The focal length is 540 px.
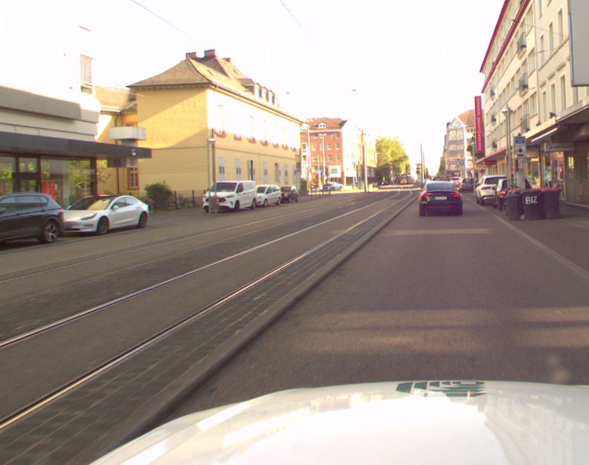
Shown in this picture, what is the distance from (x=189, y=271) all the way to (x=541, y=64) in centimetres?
2661

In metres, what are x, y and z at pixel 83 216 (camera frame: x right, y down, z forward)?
(-7.19, -0.69, 22.17)

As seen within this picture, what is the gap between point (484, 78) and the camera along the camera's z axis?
220 feet

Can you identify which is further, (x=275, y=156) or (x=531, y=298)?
(x=275, y=156)

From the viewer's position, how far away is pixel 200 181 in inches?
1664

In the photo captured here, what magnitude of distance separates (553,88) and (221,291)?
83.3ft

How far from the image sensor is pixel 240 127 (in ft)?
157

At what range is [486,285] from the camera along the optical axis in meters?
7.35

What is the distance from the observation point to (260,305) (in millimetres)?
6769

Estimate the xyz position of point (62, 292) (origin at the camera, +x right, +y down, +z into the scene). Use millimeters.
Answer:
(-3125, 794, 8931)

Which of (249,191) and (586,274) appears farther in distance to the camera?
(249,191)

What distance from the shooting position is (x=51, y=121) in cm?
2685

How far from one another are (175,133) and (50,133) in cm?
1591

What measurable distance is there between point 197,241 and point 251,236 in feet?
4.57

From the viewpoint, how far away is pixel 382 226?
17195mm

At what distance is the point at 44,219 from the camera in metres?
19.7

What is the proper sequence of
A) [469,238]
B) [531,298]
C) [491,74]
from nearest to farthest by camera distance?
1. [531,298]
2. [469,238]
3. [491,74]

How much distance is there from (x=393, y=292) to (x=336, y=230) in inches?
351

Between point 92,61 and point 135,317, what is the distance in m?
25.9

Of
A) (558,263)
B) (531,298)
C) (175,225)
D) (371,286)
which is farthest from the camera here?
(175,225)

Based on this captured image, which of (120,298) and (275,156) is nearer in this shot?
(120,298)

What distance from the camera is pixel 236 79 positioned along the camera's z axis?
5475 cm

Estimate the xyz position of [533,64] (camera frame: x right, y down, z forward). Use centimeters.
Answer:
(1571, -1092, 3244)
